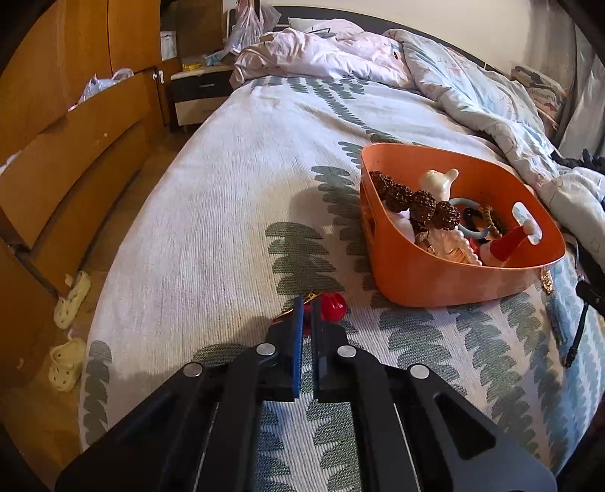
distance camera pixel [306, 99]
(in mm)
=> 453 mm.
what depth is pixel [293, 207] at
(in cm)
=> 21.2 cm.
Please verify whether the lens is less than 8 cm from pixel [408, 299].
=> No.
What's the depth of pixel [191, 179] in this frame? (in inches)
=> 9.5 in.
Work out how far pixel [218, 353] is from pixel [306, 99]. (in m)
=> 0.518 m.
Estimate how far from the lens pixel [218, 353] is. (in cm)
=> 12.2 cm.
